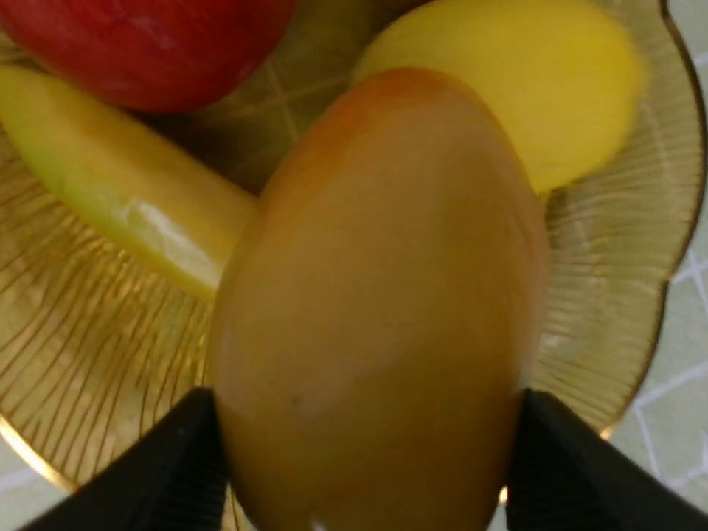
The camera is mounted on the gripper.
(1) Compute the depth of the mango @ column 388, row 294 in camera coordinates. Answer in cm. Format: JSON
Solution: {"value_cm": 9.6}
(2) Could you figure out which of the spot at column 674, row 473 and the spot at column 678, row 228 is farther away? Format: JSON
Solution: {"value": "spot at column 674, row 473"}
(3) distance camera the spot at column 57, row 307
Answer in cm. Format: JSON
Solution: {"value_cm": 19.2}
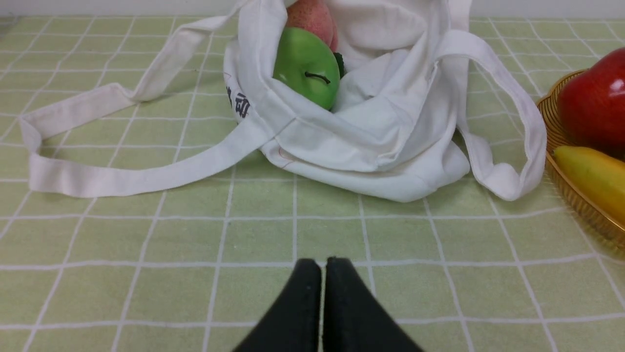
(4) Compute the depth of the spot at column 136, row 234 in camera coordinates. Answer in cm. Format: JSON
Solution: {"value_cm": 29.4}
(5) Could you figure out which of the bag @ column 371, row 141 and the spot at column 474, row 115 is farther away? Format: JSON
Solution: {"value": "spot at column 474, row 115"}
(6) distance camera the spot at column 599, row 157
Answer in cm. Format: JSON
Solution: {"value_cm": 30.8}
